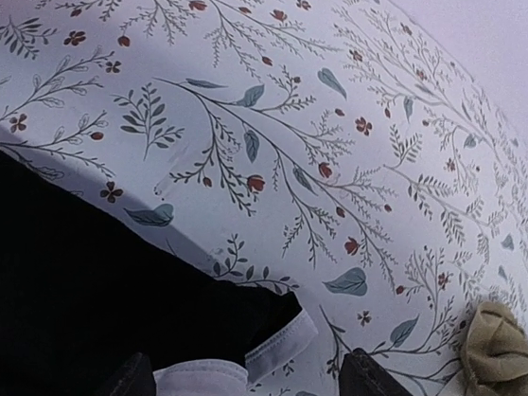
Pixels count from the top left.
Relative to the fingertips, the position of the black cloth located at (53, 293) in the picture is higher.
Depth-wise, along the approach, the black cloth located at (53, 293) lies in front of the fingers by 1.8 in.
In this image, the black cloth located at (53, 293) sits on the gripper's left.
